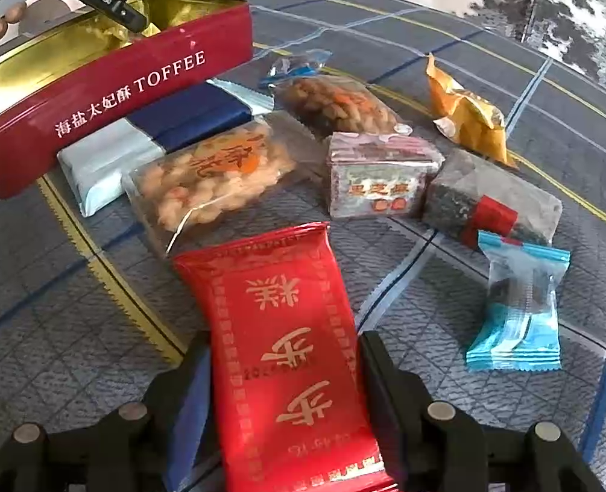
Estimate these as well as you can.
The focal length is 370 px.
Q1. From where this photo was taken, how far away is point (x=137, y=138)?
A1. About 0.180 metres.

Q2. Is point (x=43, y=8) more in the foreground than point (x=426, y=378)? True or false?
A2. False.

Q3. How far are point (x=426, y=378) and point (x=362, y=351) from each other?
A3. About 0.035 metres.

